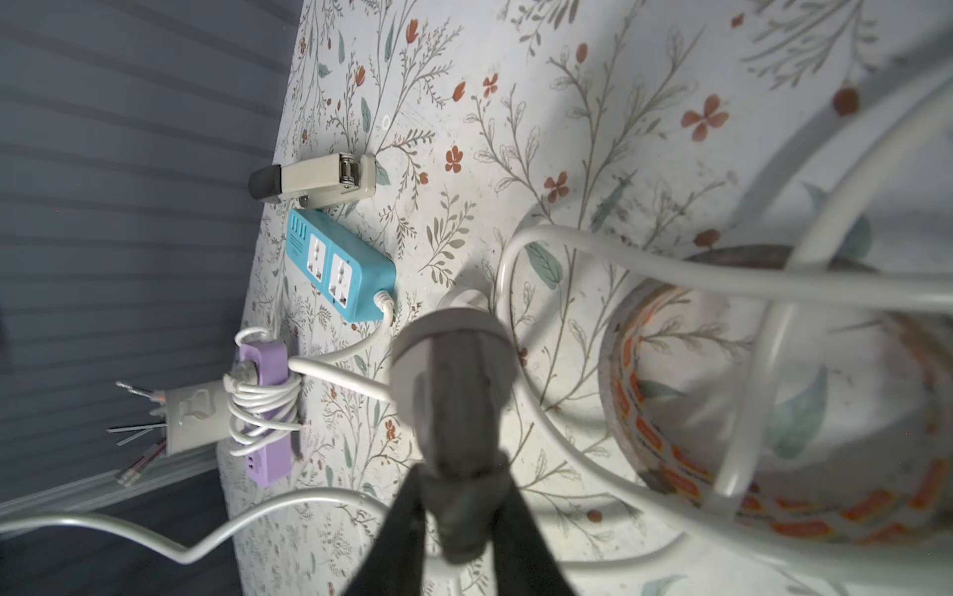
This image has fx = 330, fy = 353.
Should the camera swing right or left to carry the purple outlet block at pixel (269,462) away from the centre of the view? right
With y measured upward from the image's bottom edge, which of the blue outlet block at pixel (349,271) or the purple outlet block at pixel (269,462) comes first when sorting by y ascending? the purple outlet block
